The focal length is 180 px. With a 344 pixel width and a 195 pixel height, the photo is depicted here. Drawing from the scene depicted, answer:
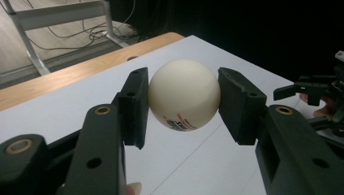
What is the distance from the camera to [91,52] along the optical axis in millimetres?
1800

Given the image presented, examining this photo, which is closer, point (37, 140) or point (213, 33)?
point (37, 140)

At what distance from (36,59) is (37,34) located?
0.655 meters

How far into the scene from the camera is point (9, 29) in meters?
2.003

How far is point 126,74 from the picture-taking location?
44.5cm

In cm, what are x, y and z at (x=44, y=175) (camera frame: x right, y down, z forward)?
(-4.4, 2.7, 6.0)

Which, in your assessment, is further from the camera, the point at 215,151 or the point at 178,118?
the point at 215,151

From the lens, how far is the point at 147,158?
0.285m

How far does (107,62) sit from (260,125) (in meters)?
0.502

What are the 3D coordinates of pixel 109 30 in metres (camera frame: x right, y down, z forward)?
(-0.691, -0.747, 1.954)

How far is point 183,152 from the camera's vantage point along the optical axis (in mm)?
299

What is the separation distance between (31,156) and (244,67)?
54.1cm

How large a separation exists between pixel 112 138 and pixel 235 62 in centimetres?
53.6

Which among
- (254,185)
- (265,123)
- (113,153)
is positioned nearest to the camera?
(113,153)

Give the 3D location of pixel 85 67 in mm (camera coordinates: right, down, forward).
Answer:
(-242, -82, 486)

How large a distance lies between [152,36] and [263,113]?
2.152 metres

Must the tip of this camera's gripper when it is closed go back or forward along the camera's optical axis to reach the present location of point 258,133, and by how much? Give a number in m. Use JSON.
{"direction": "back", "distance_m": 0.023}

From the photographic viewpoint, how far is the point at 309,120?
0.889 feet

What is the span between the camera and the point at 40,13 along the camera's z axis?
1433 millimetres

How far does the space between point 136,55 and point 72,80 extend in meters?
0.199

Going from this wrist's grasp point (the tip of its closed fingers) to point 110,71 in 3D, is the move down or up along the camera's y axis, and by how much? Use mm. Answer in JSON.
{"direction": "up", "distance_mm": 60}

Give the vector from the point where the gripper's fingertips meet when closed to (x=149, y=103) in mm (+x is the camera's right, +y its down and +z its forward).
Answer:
(-19, 8, 2)

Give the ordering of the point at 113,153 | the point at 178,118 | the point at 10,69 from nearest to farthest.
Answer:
the point at 113,153
the point at 178,118
the point at 10,69

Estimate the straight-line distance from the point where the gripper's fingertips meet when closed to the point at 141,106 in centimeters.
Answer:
3.1

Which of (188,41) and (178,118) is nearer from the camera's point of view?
(178,118)

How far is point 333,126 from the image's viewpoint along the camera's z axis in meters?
0.268

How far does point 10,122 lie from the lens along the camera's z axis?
12.21 inches
